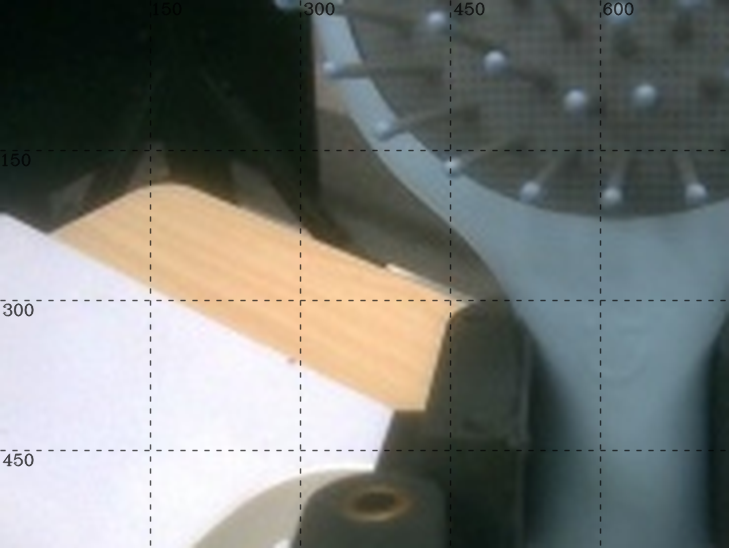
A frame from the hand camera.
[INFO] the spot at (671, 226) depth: 8.4 centimeters.
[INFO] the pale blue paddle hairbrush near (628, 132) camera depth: 8.3 centimeters.
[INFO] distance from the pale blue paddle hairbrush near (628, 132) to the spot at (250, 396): 31.0 centimeters.
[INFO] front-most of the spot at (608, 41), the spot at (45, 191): The spot at (608, 41).
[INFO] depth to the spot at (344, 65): 9.1 centimeters.
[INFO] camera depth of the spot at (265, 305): 45.5 centimeters.
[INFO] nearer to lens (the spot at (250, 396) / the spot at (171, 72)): The spot at (250, 396).
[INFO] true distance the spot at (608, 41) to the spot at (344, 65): 2.7 centimeters.
